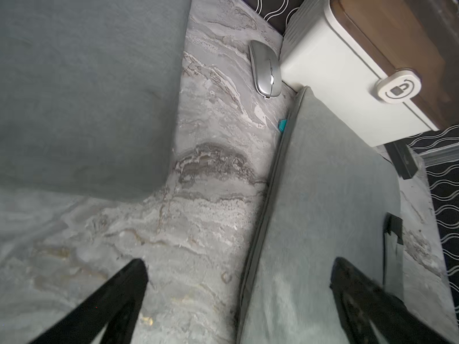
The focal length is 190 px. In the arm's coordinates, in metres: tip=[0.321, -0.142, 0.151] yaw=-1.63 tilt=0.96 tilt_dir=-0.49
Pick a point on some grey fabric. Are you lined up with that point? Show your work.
Grey fabric: pixel (75, 66)
Spot straight below the gripper: (174, 259)
Gap right in the image ~ -0.119 m
Gap up in the image ~ 0.158 m
Image right, in the arm's axes = (cos(yaw), sin(yaw)) = (cos(-1.63), sin(-1.63)) = (-0.059, -0.998)
Image up, in the arm's axes = (-sin(yaw), cos(yaw)) = (0.998, -0.059)
Move = gap right * image right + gap up * image up = -0.119 * (-0.059, -0.998) + 0.158 * (0.998, -0.059) = (0.165, 0.109) m
Goal = tip + move = (0.321, -0.142) + (0.165, 0.109) = (0.486, -0.033) m
Distance to move = sqrt(0.165**2 + 0.109**2) = 0.198 m
Lined up (within 0.02 m)? 0.198 >= 0.02, so no
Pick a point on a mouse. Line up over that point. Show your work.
Mouse: pixel (266, 68)
Spot straight below the gripper: (174, 259)
Gap right in the image ~ 0.120 m
Gap up in the image ~ 0.293 m
Image right, in the arm's axes = (cos(yaw), sin(yaw)) = (cos(-1.63), sin(-1.63)) = (-0.059, -0.998)
Image up, in the arm's axes = (-sin(yaw), cos(yaw)) = (0.998, -0.059)
Move = gap right * image right + gap up * image up = 0.120 * (-0.059, -0.998) + 0.293 * (0.998, -0.059) = (0.285, -0.137) m
Goal = tip + move = (0.321, -0.142) + (0.285, -0.137) = (0.606, -0.279) m
Distance to move = sqrt(0.285**2 + (-0.137)**2) = 0.316 m
Lined up before the move (within 0.02 m)? 0.316 >= 0.02, so no
